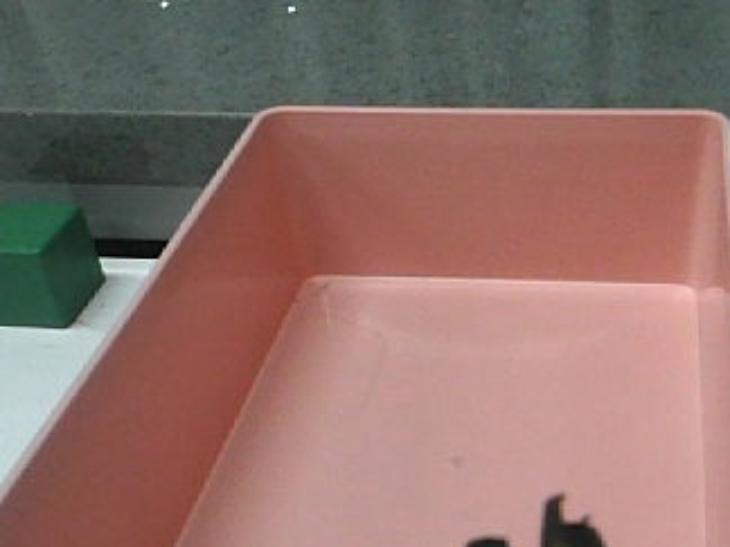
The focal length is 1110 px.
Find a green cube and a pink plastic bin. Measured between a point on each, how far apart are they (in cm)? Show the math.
Green cube: at (30, 264), depth ~ 57.4 cm
Pink plastic bin: at (415, 325), depth ~ 57.9 cm
Difference in the image plane ~ 20.0 cm
Depth difference = 57.9 - 57.4 = 0.5 cm
Total distance = sqrt(difference in the image plane**2 + depth difference**2) = sqrt(20.0**2 + 0.5**2) = 20.0 cm
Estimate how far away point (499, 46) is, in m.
0.651
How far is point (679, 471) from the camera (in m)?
0.486
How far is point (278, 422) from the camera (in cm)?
52.1
